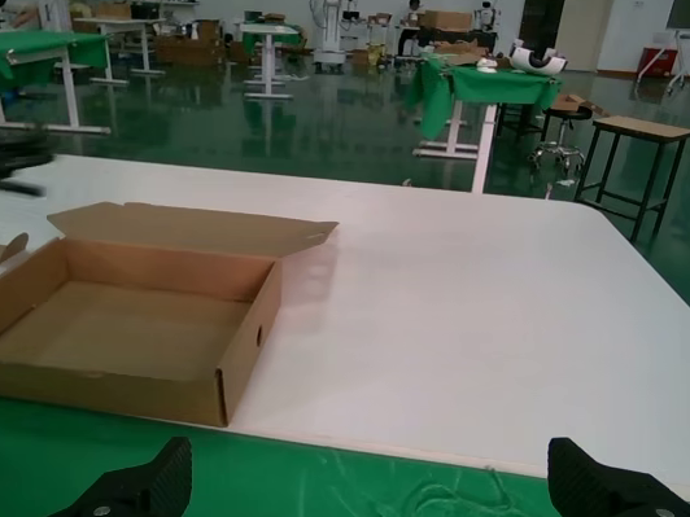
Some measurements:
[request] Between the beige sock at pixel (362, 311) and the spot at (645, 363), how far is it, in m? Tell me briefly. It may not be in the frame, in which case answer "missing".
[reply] missing
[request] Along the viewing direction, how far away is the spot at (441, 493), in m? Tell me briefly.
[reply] The spot at (441, 493) appears at a camera distance of 0.356 meters.
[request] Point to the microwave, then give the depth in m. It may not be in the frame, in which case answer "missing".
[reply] missing
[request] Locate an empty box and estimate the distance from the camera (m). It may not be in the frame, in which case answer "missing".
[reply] (91, 384), 0.384 meters
